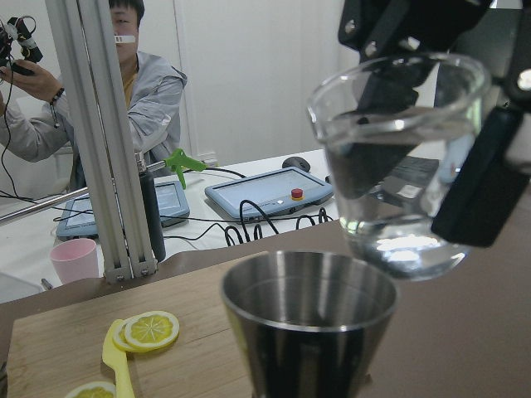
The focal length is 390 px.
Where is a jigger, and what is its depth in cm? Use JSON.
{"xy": [310, 314], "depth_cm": 15.1}
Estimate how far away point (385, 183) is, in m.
0.118
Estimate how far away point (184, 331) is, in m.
0.423
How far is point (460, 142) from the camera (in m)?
0.101
